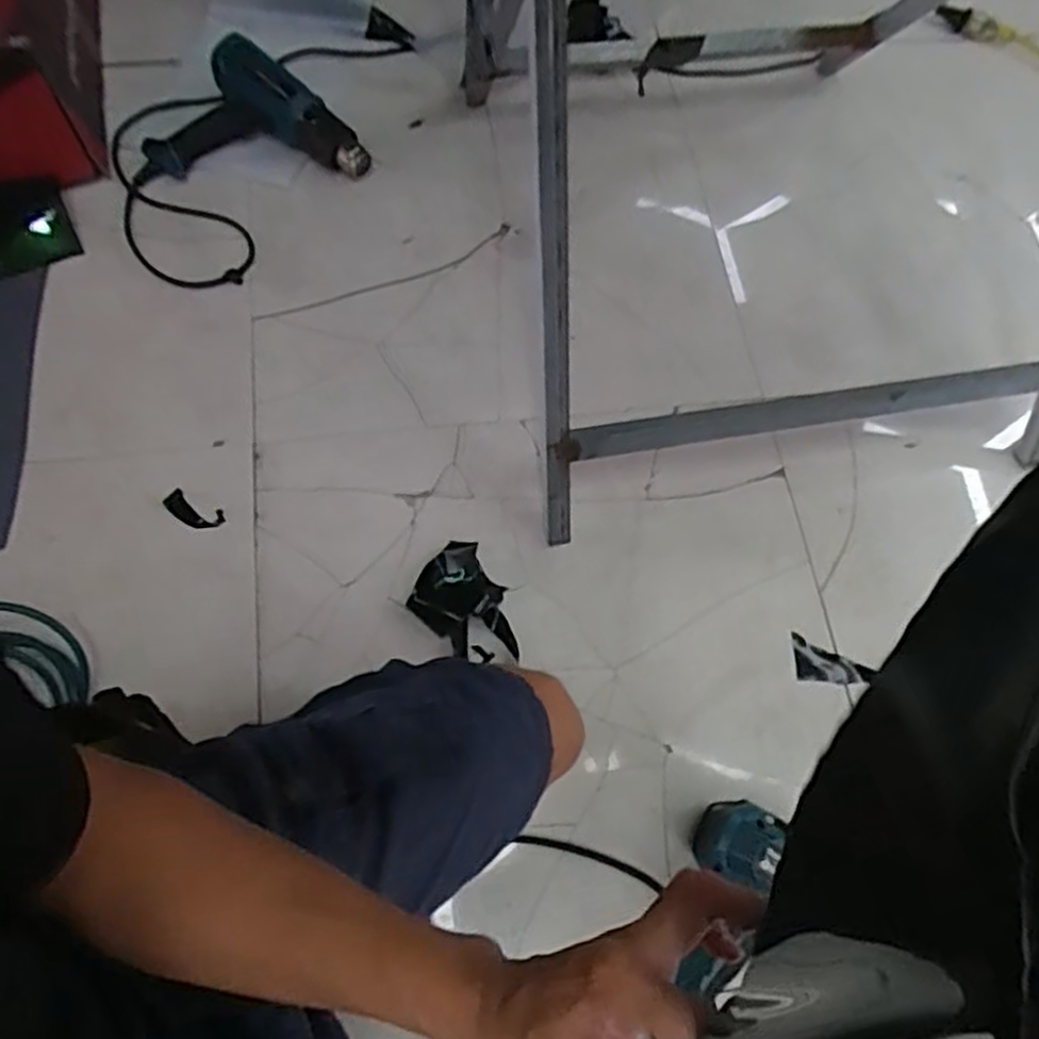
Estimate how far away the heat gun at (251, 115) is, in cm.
96.1
